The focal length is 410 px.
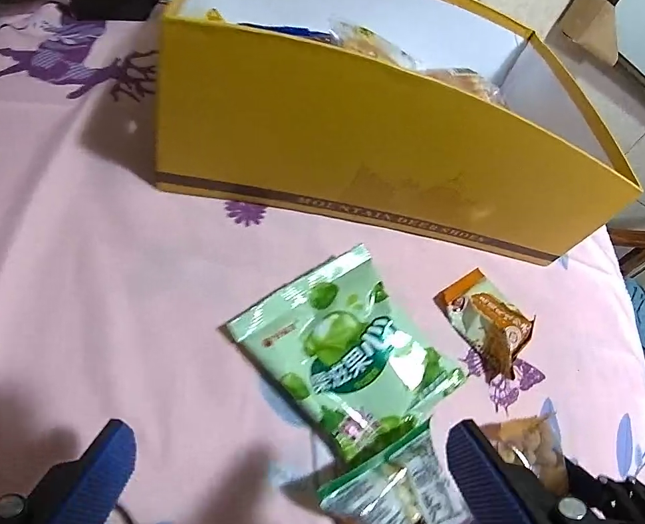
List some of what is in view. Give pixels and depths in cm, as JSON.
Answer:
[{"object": "green strip", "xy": [389, 504], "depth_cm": 16.5}, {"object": "green candy bag", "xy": [343, 351], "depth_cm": 20.6}, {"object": "yellow box", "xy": [356, 138], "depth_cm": 21.2}, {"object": "orange packet", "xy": [489, 318], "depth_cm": 24.8}]

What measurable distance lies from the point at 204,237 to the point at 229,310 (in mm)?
49

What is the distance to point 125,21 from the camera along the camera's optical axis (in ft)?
1.12

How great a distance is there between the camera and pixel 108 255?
0.681 ft

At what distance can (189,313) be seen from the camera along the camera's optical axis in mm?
207

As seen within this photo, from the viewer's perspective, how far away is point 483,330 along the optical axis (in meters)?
0.25

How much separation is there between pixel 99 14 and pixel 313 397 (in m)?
0.43

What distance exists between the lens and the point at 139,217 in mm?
227

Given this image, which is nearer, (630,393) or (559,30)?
(630,393)

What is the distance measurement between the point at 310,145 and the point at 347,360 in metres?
0.12

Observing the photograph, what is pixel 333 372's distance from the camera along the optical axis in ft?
0.66

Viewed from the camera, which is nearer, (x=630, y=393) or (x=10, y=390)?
(x=10, y=390)

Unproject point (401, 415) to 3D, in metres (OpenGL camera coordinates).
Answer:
(0.043, -0.080, -0.201)

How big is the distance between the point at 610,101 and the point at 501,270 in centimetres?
50.4

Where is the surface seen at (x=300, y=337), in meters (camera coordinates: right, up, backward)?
(-0.011, -0.038, -0.206)

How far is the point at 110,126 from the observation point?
25.5cm

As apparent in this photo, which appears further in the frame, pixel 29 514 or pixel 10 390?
pixel 10 390

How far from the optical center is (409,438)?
0.605 feet
